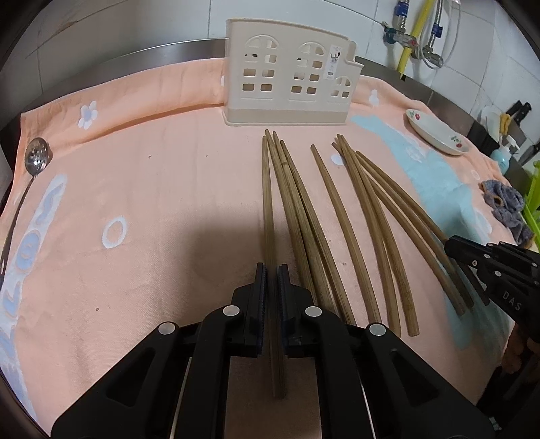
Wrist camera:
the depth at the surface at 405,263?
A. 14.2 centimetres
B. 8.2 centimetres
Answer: A. 14.2 centimetres
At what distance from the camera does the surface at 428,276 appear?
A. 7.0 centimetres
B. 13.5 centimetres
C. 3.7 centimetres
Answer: B. 13.5 centimetres
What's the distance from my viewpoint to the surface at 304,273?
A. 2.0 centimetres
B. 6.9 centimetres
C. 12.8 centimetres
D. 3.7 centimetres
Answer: C. 12.8 centimetres
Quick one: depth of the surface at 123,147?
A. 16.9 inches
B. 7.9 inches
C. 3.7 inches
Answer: B. 7.9 inches
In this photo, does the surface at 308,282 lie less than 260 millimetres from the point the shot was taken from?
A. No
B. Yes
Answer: B. Yes
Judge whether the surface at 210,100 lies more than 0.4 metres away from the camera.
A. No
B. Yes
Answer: A. No
